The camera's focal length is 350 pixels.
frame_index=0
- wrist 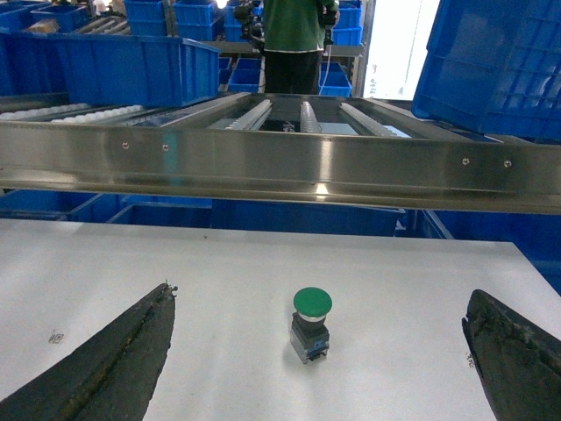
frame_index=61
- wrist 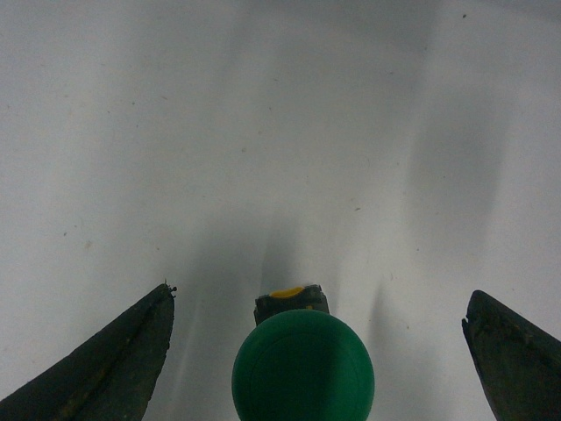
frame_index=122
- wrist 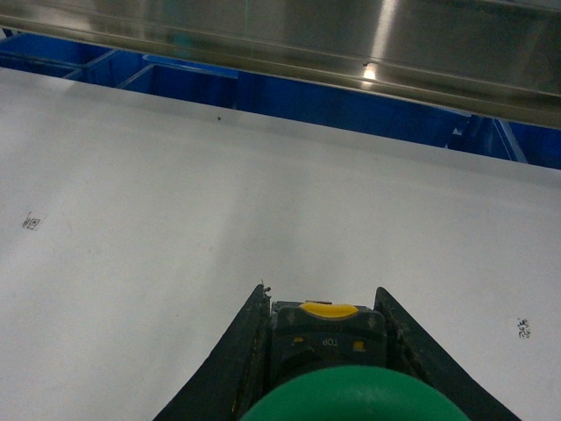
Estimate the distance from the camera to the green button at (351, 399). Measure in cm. 6
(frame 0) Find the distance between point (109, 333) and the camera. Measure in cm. 8
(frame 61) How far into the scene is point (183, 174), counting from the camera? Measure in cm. 17
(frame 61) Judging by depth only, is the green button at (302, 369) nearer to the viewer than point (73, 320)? Yes.
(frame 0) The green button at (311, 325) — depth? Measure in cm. 35
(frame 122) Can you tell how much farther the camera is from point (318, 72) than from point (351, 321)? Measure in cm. 29
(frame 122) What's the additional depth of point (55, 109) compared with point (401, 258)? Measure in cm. 10
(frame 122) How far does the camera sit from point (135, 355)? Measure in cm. 26
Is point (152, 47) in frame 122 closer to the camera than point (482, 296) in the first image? No.
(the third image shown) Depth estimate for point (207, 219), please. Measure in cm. 35
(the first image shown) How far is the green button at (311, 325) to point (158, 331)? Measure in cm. 27
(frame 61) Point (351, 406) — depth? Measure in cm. 9
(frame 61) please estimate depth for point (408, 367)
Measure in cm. 17
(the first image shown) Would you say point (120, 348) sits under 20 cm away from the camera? Yes.
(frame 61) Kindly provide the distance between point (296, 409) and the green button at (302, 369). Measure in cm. 1
